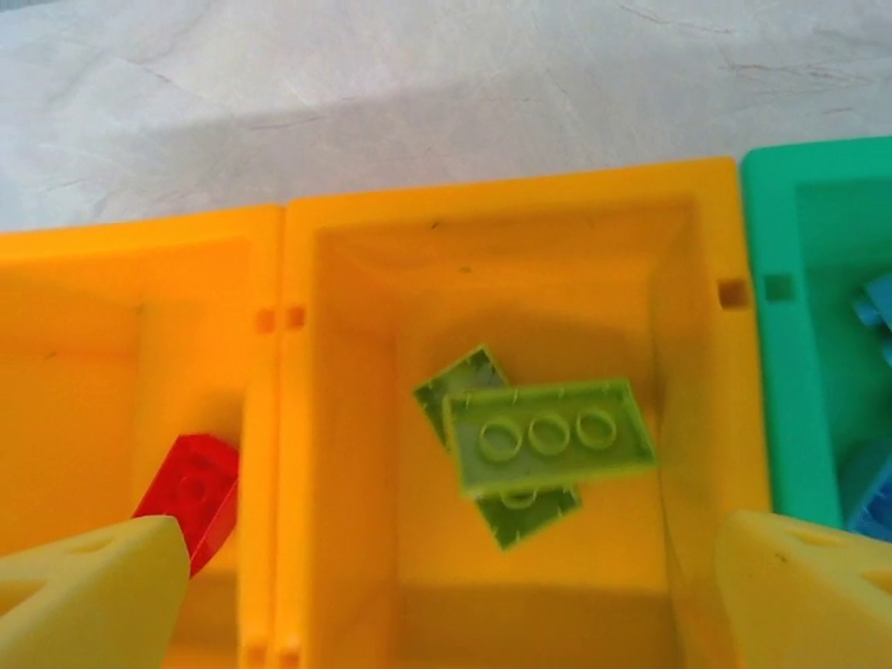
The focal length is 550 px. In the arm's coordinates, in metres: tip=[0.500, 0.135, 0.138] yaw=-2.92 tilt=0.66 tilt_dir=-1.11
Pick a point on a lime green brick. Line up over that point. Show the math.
Lime green brick: at (547, 436)
Going straight down, the gripper lands at: (490, 497)
Gap right in the picture ≈ 0.016 m
Gap up in the picture ≈ 0.018 m
Picture right, in the arm's axes = (cos(yaw), sin(yaw)) = (cos(-2.92), sin(-2.92)) = (-0.976, -0.220)
Picture up, in the arm's axes = (-sin(yaw), cos(yaw)) = (0.220, -0.976)
Move = gap right * picture right + gap up * picture up = 0.016 * (-0.976, -0.220) + 0.018 * (0.220, -0.976) = (-0.012, -0.021) m
Target = tip + move = (0.500, 0.135) + (-0.012, -0.021) = (0.488, 0.114) m
Distance to move = sqrt((-0.012)^2 + (-0.021)^2) = 0.024 m
Lined up already (within 0.02 m)? 0.024 >= 0.02, so no
